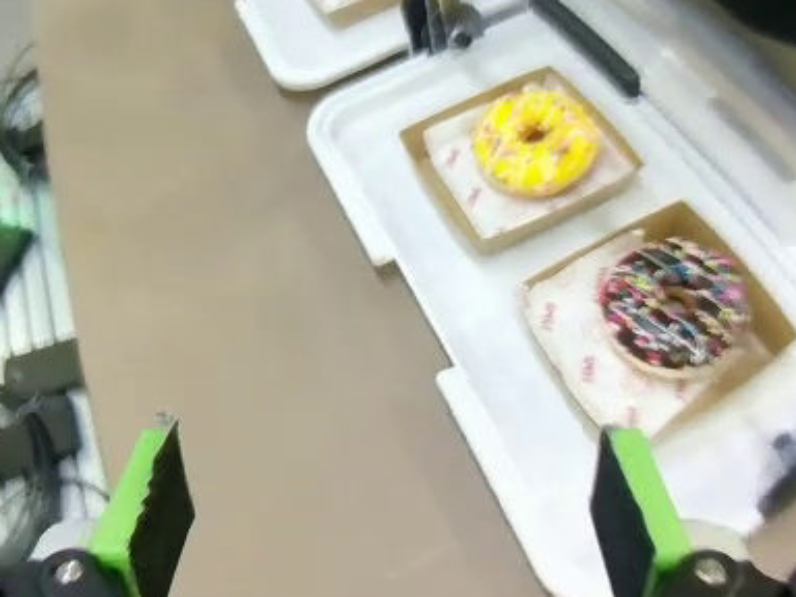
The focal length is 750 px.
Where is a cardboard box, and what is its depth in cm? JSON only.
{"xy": [560, 208], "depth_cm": 51.2}
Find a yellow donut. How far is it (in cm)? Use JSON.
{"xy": [537, 139], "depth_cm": 56.1}
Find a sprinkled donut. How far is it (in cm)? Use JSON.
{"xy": [674, 305], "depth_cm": 43.2}
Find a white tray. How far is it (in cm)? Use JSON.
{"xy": [531, 442], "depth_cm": 44.0}
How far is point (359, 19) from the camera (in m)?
0.707
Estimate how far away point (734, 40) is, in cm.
38.1
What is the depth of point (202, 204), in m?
0.629
